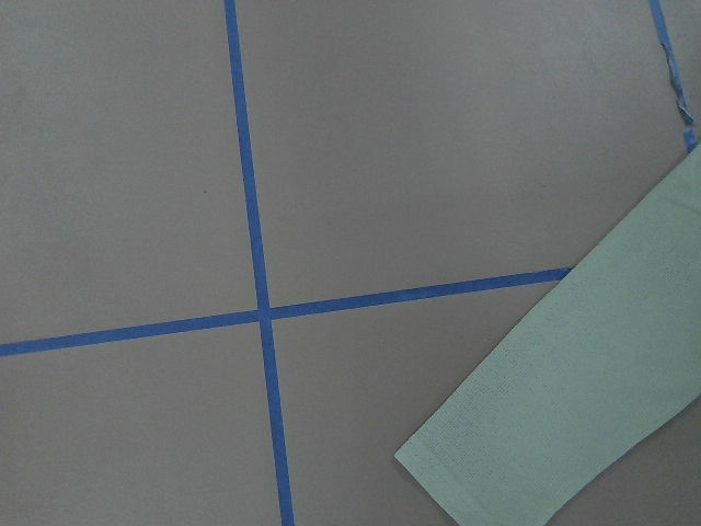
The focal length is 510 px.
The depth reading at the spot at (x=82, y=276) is 17 inches.
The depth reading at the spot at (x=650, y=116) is 18 inches.
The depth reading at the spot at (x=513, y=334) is 17 inches.
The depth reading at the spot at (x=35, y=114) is 18 inches.
